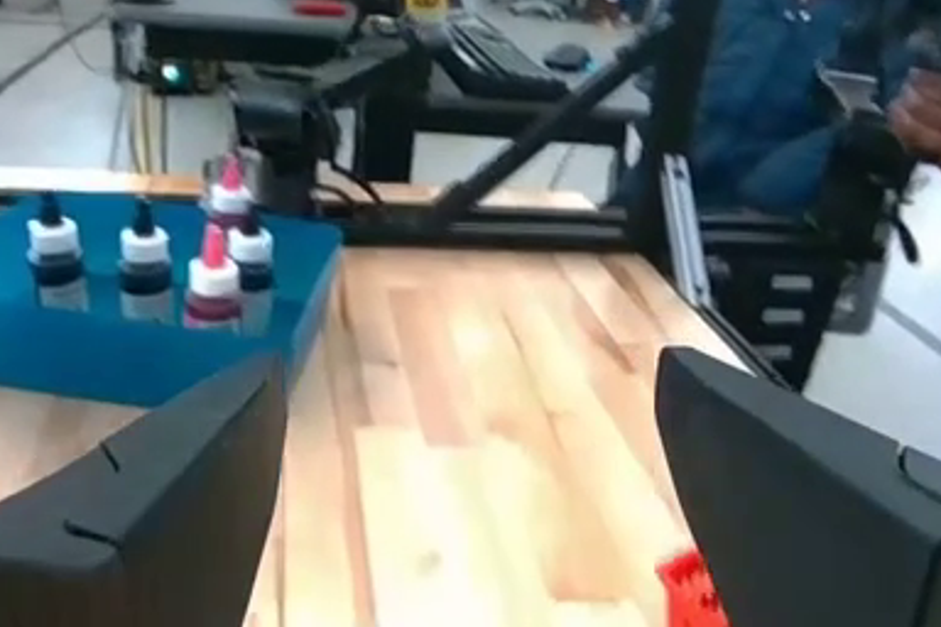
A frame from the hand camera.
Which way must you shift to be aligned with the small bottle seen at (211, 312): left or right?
left
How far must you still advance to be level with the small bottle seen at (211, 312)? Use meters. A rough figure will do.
roughly 0.34 meters
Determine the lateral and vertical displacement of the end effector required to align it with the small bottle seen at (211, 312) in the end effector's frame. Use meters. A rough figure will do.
left: 0.13 meters; down: 0.15 meters
